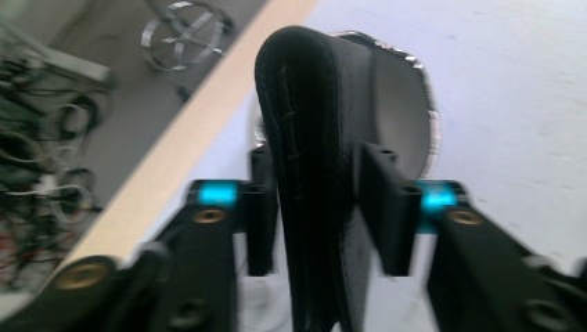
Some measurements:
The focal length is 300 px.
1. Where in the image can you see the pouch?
column 312, row 104
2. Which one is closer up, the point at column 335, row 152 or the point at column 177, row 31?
The closer one is the point at column 335, row 152.
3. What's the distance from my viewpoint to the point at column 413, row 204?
Roughly 80 mm.
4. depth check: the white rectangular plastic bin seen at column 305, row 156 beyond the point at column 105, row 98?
This image doesn't seem to have a white rectangular plastic bin in it.
